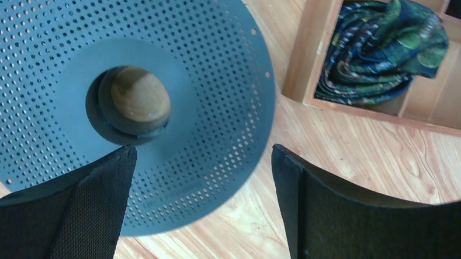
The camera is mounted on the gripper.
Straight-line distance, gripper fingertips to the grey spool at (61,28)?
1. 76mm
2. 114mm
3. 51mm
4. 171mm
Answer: 2.
